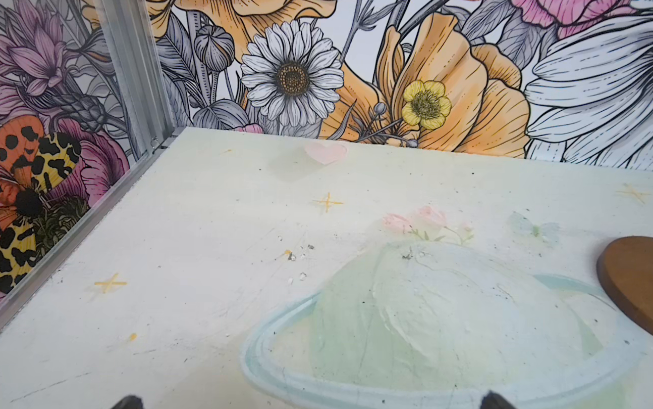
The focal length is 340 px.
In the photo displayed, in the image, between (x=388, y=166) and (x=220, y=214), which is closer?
(x=220, y=214)

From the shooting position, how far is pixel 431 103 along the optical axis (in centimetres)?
43.1

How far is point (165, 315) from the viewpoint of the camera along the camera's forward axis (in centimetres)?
23.1

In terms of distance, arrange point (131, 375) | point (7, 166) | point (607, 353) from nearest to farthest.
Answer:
point (131, 375), point (607, 353), point (7, 166)

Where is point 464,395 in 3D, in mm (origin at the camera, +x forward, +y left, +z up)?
(200, -81, -106)

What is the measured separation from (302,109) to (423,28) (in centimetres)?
16.6

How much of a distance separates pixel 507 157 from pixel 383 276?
0.949 ft

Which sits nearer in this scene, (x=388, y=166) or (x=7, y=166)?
(x=7, y=166)

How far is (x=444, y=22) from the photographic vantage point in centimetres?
38.1

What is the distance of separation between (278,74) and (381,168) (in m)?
0.17

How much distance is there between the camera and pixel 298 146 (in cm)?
42.4

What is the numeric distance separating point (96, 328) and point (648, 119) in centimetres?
58.4

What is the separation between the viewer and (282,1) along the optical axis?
388mm

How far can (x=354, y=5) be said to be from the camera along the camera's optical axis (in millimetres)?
383

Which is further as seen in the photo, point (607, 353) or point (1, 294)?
point (1, 294)

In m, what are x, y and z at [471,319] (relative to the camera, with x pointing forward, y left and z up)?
(0.240, -0.101, -0.076)

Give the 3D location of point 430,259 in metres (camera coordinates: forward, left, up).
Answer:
(0.285, -0.085, -0.043)

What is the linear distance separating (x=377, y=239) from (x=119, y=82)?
0.36 m

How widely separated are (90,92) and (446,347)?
1.387 feet

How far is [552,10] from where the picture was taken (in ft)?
1.20

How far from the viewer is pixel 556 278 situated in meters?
0.28

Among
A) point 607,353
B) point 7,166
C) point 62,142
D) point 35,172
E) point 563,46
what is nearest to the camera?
point 607,353

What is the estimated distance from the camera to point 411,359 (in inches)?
8.49
